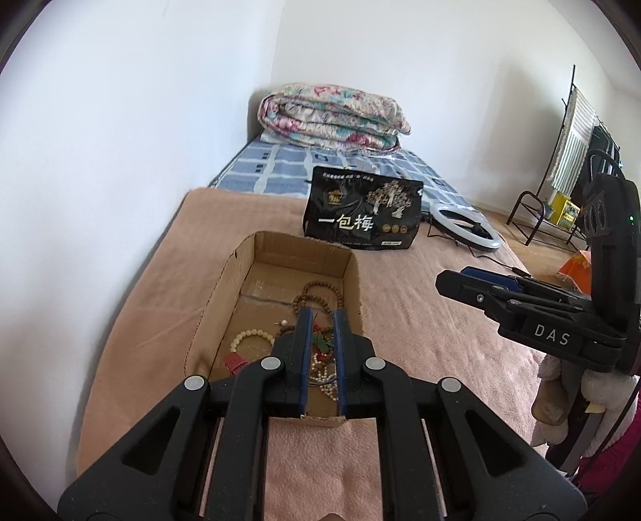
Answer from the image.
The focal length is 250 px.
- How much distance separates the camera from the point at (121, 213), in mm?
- 282 millimeters
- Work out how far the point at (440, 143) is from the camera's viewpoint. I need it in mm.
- 1557 millimeters
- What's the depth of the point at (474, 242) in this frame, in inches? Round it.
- 22 inches
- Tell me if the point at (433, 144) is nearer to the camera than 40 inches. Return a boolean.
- false
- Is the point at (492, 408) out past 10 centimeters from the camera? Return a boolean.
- true
